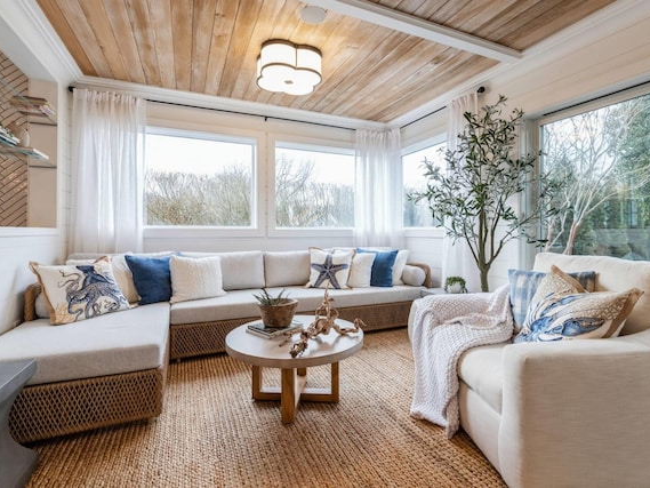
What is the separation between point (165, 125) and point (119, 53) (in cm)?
88

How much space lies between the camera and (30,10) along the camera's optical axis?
2.20 m

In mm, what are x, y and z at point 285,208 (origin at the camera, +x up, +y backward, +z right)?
(442, -4257, -499)

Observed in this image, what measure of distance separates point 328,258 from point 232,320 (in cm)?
126

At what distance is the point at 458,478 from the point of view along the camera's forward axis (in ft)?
4.68

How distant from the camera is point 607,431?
3.96ft

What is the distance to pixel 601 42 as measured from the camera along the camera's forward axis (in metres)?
2.41

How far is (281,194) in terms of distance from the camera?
4.25 metres

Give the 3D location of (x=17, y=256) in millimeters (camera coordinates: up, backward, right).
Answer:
(-85, -2294, -2070)

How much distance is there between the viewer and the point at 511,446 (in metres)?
1.25

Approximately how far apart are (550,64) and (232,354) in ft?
10.6

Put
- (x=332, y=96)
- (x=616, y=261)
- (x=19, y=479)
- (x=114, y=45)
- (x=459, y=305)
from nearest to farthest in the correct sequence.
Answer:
1. (x=19, y=479)
2. (x=616, y=261)
3. (x=459, y=305)
4. (x=114, y=45)
5. (x=332, y=96)

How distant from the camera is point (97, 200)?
10.6 ft

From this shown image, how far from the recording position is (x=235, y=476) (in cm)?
145

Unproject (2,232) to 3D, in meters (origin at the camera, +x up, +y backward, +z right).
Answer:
(0.07, -2.09, -1.97)

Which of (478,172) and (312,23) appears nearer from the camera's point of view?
(312,23)

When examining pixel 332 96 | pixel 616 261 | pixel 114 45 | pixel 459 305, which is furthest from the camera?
pixel 332 96

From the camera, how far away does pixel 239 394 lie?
216 cm

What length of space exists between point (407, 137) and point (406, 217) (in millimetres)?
1053

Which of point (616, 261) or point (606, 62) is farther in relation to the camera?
point (606, 62)

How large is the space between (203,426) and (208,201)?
104 inches

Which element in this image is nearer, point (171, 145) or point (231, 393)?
point (231, 393)

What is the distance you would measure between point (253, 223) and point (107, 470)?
113 inches
